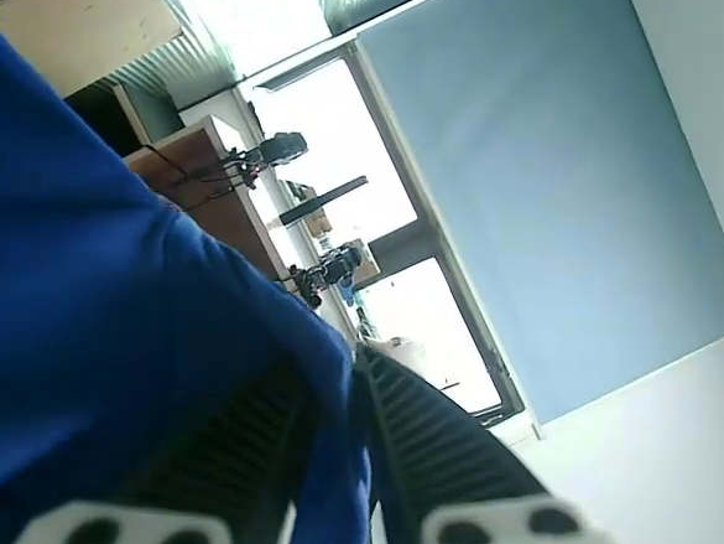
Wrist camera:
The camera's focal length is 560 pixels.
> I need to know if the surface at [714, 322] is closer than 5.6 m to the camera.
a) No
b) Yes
b
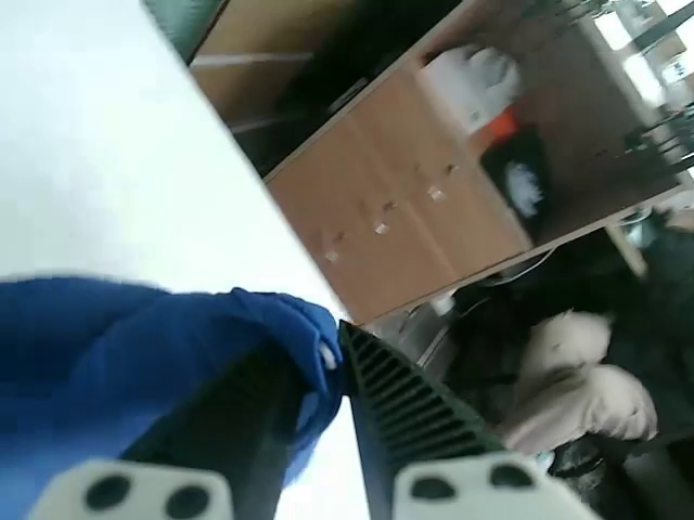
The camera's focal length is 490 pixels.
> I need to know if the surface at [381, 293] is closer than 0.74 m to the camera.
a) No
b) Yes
a
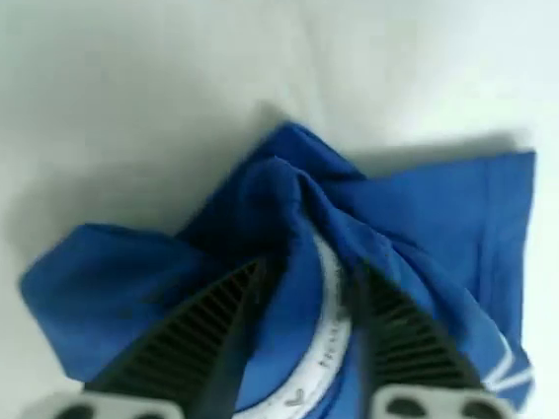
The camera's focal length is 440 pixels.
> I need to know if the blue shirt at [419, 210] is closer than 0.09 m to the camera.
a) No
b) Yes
a
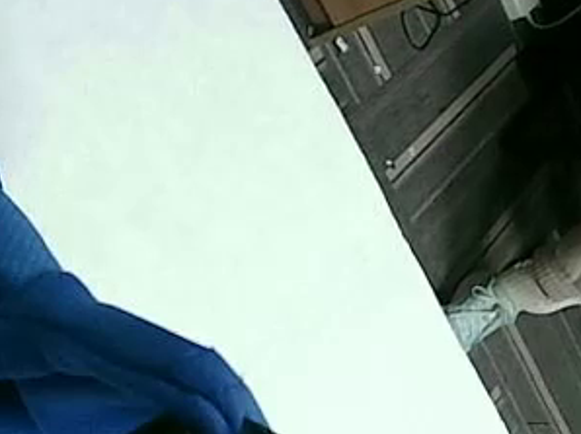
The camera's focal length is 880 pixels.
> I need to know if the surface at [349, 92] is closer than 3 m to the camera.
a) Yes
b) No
a
